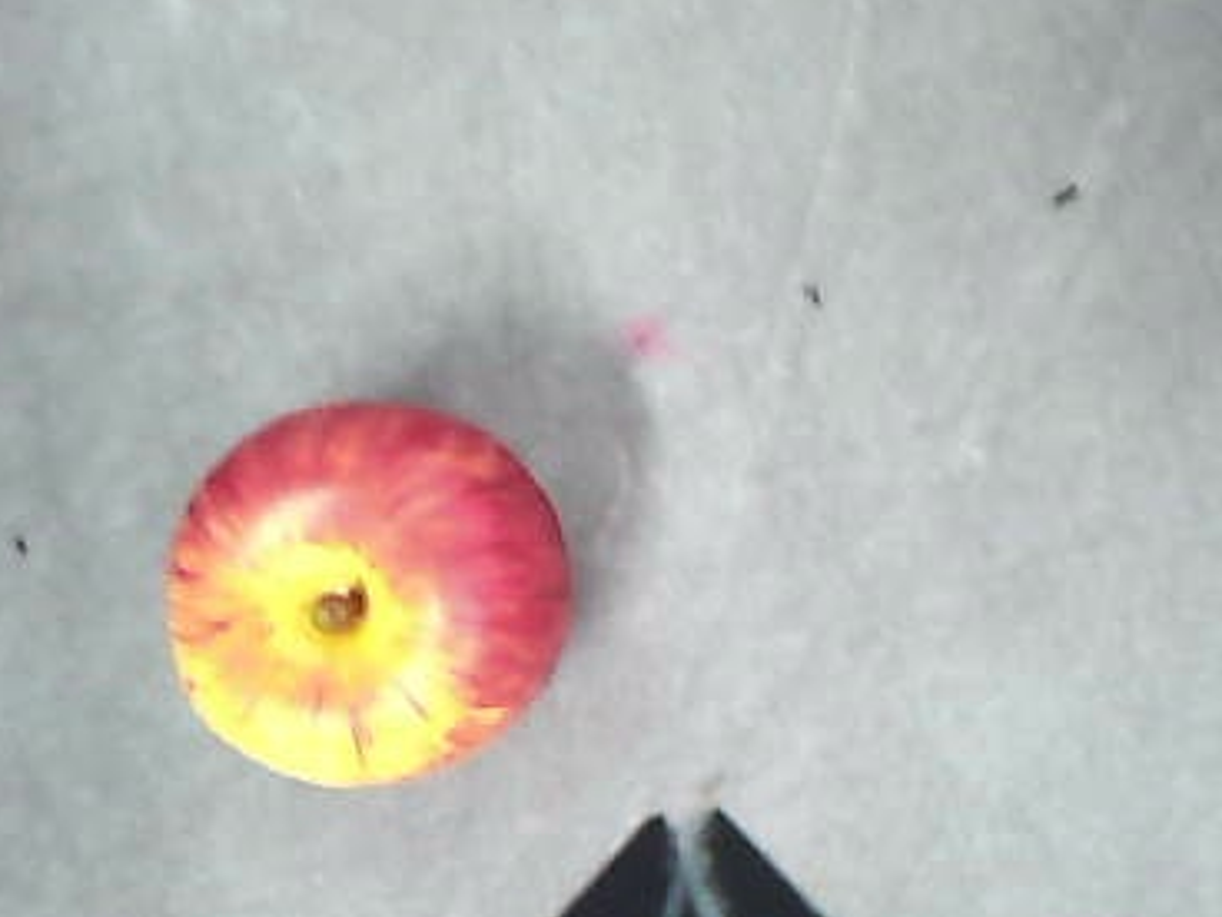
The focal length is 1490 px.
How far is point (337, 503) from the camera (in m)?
0.268
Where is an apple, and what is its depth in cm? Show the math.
Position in the image: (370, 583)
Edge pixels: (171, 594), (569, 594)
Size in the image = 569 - 171 = 398 px
Real size ≈ 7.3 cm
Depth = focal length · real size / size in the image = 1490 · 7.3 / 398 = 27.3 cm
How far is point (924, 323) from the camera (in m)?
0.306
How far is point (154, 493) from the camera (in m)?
0.353
